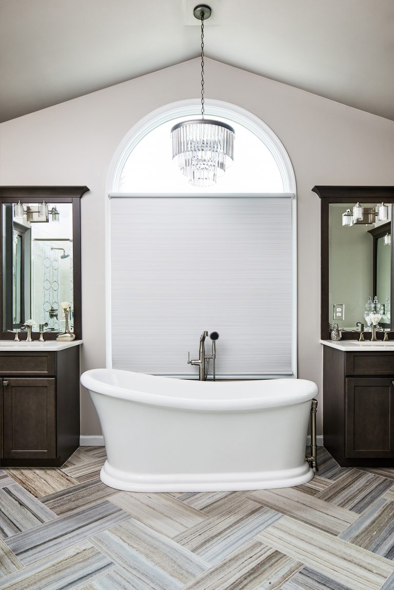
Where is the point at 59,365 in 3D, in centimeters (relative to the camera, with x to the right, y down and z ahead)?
(-99, 51, 299)

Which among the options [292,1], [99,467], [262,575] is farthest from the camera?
[99,467]

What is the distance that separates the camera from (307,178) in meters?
3.45

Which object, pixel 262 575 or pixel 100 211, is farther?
pixel 100 211

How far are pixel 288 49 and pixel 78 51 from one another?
144 centimetres

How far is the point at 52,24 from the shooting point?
248 cm

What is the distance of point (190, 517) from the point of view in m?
2.26

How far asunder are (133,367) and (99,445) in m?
0.70

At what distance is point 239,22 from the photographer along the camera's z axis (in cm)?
277

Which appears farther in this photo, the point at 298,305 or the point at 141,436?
the point at 298,305

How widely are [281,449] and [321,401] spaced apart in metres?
0.95

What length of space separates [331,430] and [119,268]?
2116mm

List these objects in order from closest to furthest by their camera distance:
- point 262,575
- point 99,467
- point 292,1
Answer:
point 262,575 → point 292,1 → point 99,467

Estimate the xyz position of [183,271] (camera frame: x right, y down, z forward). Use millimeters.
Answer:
(-112, -190, 3422)

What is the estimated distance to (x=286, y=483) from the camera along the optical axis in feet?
8.61

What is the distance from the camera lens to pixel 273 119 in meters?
3.46

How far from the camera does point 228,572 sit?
180 cm

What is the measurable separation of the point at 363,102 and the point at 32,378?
129 inches

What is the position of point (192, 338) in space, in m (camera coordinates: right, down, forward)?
(-0.04, 0.35, 3.42)

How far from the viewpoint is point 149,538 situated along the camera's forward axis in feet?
6.74

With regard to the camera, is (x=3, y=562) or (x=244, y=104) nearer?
(x=3, y=562)

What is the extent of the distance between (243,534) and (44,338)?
219cm

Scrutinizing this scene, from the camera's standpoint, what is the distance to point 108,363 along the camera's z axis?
3.46 meters
